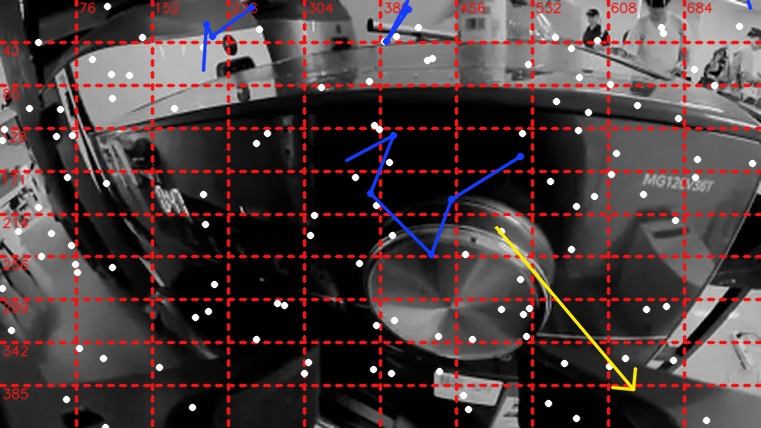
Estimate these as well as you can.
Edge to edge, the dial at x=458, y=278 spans 2.3 inches.
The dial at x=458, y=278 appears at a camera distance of 3.2 inches.
